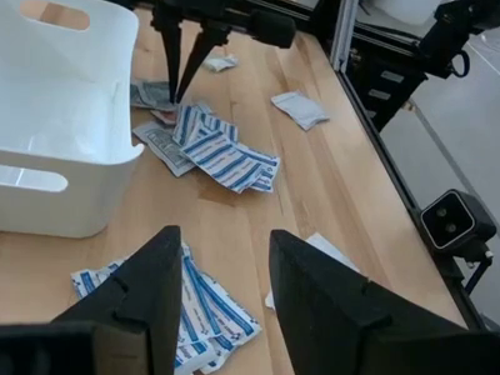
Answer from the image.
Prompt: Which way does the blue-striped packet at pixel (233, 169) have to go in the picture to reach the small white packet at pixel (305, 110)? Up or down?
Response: up

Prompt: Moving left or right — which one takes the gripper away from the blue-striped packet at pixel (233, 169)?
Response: left

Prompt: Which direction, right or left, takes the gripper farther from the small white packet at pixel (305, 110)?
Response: left

